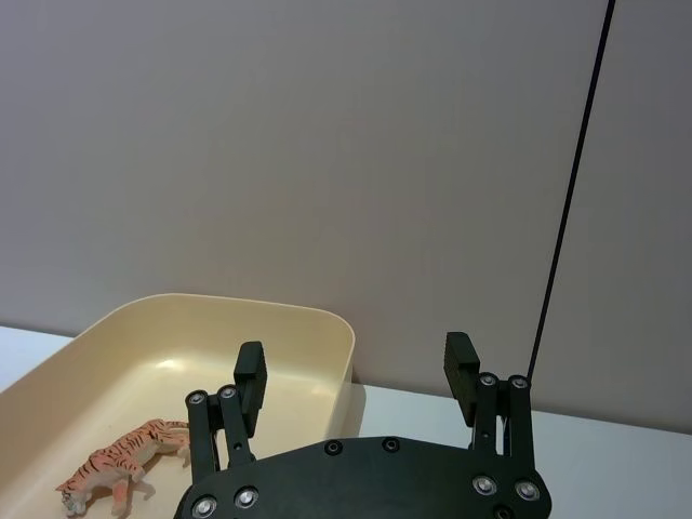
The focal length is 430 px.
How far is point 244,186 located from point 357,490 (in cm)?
29.8

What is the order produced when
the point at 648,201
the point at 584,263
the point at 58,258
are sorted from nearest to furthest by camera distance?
the point at 648,201, the point at 584,263, the point at 58,258

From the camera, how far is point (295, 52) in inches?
11.86

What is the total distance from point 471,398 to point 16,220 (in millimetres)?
497

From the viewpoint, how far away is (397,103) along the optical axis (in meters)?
0.301

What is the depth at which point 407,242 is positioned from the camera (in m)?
0.351

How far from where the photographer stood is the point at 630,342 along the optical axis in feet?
1.127

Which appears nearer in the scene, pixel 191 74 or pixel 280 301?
pixel 191 74

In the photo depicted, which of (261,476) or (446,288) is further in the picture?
(446,288)

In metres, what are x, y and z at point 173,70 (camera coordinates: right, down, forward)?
(-0.133, -0.147, 0.328)

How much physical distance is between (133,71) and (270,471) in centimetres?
34.0

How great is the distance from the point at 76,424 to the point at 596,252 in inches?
17.75

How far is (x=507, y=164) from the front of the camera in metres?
0.302

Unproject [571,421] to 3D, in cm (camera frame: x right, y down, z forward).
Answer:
(20.7, 14.7, 38.6)

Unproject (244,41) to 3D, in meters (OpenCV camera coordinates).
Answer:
(-0.072, -0.158, 0.306)

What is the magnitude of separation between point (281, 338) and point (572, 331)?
26.2 cm

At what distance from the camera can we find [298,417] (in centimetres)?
38.5

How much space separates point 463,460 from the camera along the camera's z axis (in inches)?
4.32

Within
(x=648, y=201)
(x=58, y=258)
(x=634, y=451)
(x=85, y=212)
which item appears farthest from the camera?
(x=58, y=258)

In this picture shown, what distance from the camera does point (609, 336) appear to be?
0.346 meters

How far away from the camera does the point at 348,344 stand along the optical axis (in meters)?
0.379

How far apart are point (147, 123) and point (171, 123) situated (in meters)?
0.023

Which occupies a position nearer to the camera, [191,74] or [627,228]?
[627,228]
